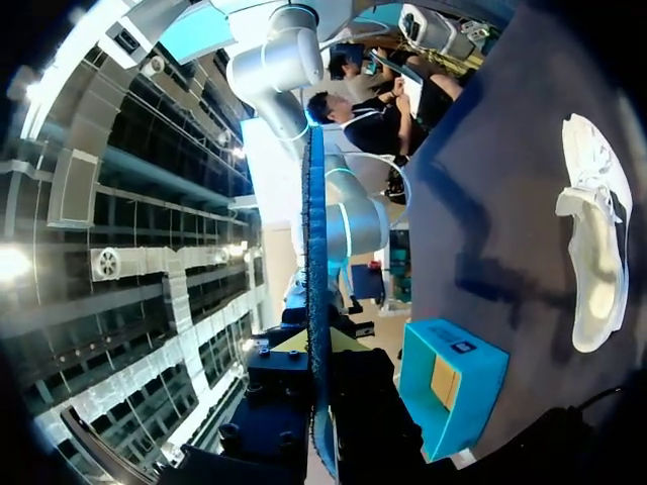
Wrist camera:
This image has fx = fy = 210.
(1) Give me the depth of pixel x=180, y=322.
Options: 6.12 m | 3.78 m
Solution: 3.78 m
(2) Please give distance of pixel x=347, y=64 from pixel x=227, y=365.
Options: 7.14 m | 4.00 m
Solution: 7.14 m
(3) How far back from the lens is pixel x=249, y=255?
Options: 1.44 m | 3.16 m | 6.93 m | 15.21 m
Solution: 6.93 m
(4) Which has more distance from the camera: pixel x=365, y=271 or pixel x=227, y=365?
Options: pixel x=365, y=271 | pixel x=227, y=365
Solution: pixel x=227, y=365
